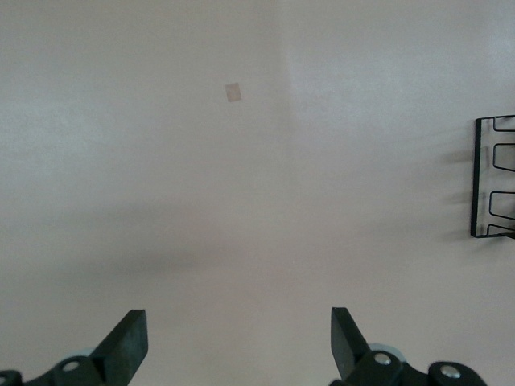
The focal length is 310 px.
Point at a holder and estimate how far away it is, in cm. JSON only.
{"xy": [492, 177], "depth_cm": 58.4}
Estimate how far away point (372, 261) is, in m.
0.60
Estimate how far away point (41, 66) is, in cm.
52.4
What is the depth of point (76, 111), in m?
0.54
